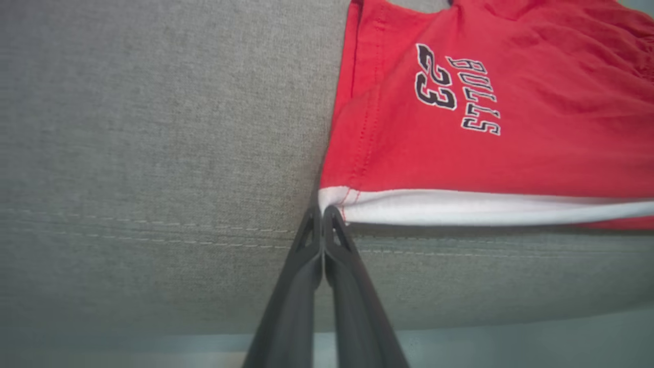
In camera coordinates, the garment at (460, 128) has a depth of 5 inches.
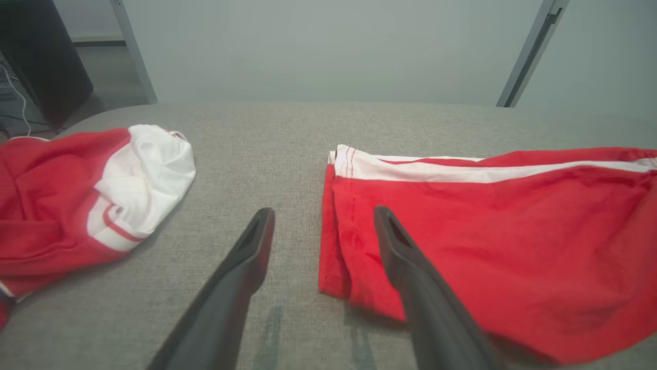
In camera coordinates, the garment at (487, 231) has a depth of 7 inches.
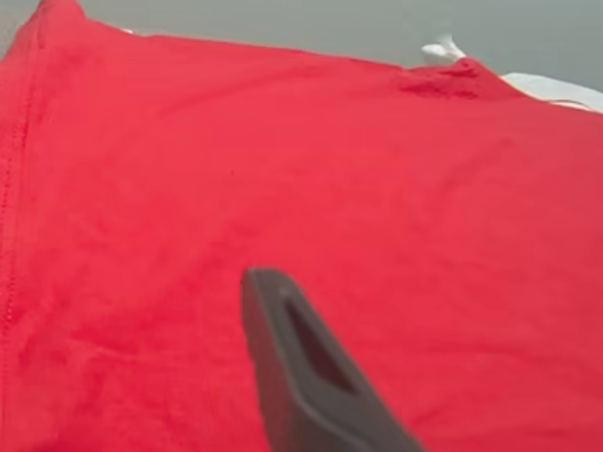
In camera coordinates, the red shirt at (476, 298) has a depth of 11 inches.
